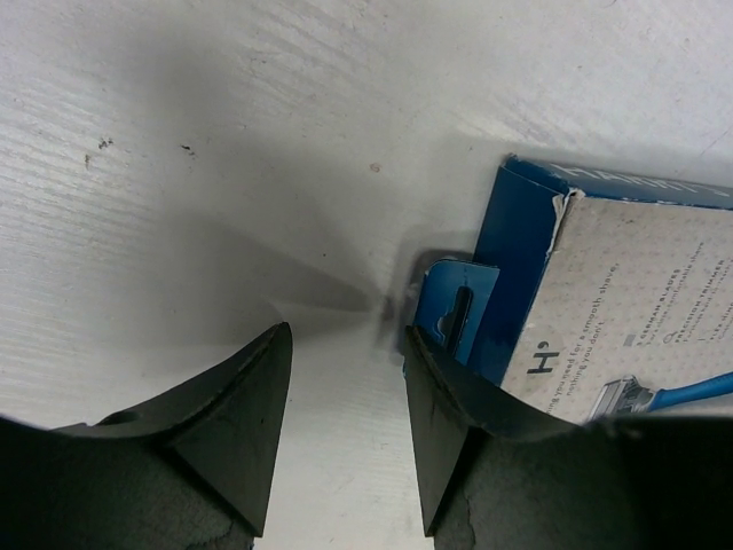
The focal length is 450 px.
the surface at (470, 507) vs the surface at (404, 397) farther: The surface at (404, 397)
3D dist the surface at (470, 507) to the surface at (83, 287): 11.6 centimeters
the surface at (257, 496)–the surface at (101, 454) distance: 7.0 centimeters
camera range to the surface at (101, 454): 4.4 centimeters
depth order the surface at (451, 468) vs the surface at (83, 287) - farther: The surface at (83, 287)
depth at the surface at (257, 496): 10.5 centimeters
